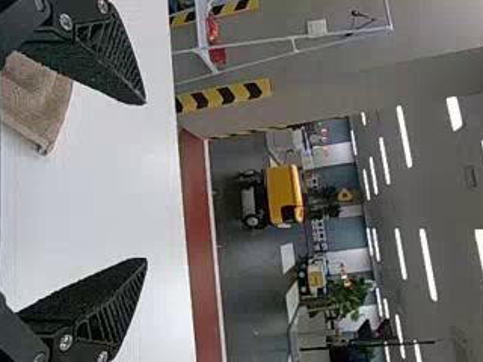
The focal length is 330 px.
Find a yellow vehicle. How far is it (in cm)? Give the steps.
Location: (272, 187)
Endpoints: (267, 169), (275, 223)
Apparent size = √((275 − 267)² + (223 − 169)²) = 55 px
True size ≈ 69.1 cm
Depth = focal length × true size ÷ apparent size = 330 × 69.1 ÷ 55 = 414.6 cm
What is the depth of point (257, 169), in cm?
559.2
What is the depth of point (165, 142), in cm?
59.3
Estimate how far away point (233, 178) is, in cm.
400.8
